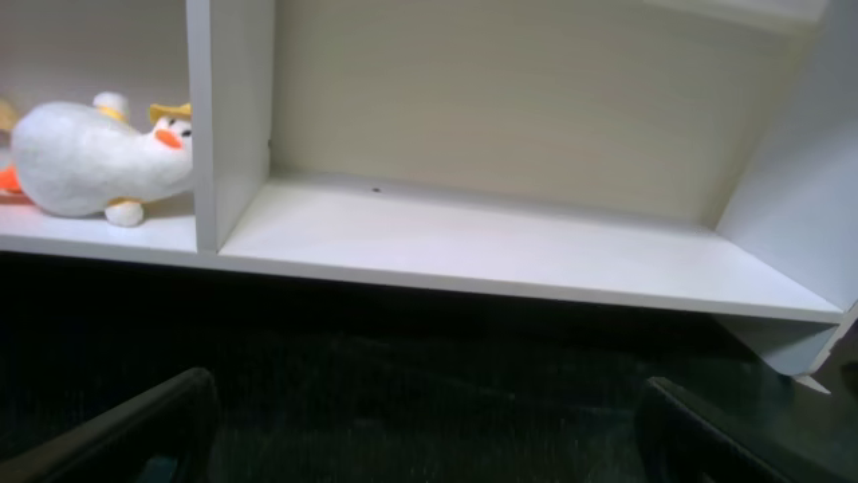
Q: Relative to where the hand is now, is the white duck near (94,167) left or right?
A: Left.
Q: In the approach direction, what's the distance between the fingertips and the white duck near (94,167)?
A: 0.205 metres.
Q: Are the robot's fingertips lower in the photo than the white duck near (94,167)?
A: Yes.
